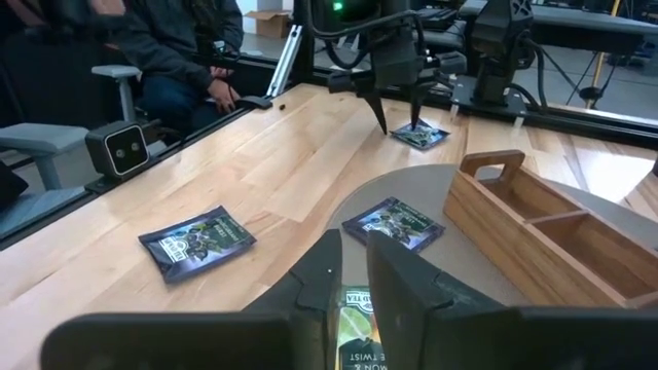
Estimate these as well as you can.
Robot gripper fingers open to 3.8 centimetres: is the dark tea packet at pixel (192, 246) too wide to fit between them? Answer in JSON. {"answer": true}
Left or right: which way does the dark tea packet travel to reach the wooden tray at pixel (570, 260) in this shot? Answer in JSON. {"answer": "right"}
